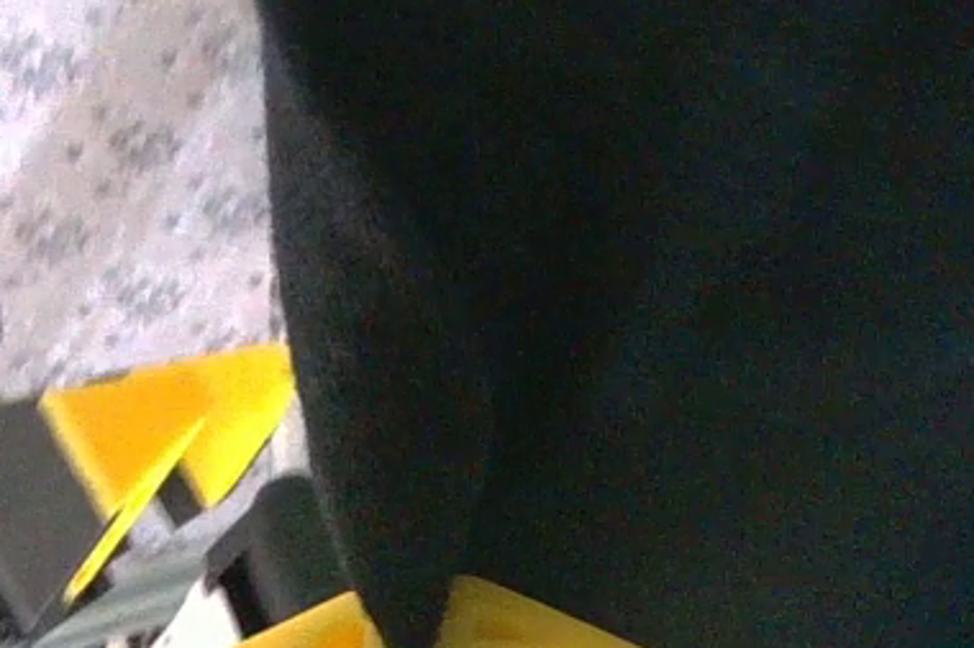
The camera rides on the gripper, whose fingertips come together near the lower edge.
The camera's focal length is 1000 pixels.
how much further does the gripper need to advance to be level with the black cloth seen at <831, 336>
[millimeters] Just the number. 90
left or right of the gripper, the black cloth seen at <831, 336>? right
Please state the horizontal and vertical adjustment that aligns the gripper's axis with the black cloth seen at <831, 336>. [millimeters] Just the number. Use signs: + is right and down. 78, 20
